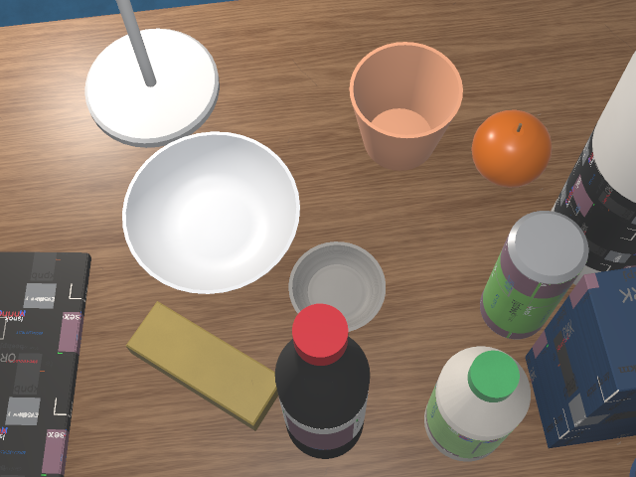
<question>How far off is the spot at pixel (596, 250) from the bowl near (339, 281)? Tell me briefly.</question>
<answer>It's about 20.0 cm.</answer>
<question>In this picture, how far from the camera is the bowl near (339, 281)? Tell me briefly.</question>
<answer>The bowl near (339, 281) sits about 73.3 cm away.</answer>
<question>For this image, determine the depth of the cup near (404, 102). Tell me briefly.</question>
<answer>Its depth is about 78.9 cm.</answer>
<question>Tell me the distance between the camera and the spot at pixel (171, 242). Tell me briefly.</question>
<answer>Its depth is about 74.9 cm.</answer>
<question>Checking: how far is the spot at pixel (512, 444) from my camera right now? Tell me briefly.</question>
<answer>I'd say 68.4 cm.</answer>
<question>Camera-wise, the bottle near (476, 402) or the spot at pixel (609, 262), which is closer? Tell me briefly.</question>
<answer>That's the bottle near (476, 402).</answer>
<question>The spot at pixel (541, 186): less than 40 cm from camera?</question>
<answer>No.</answer>
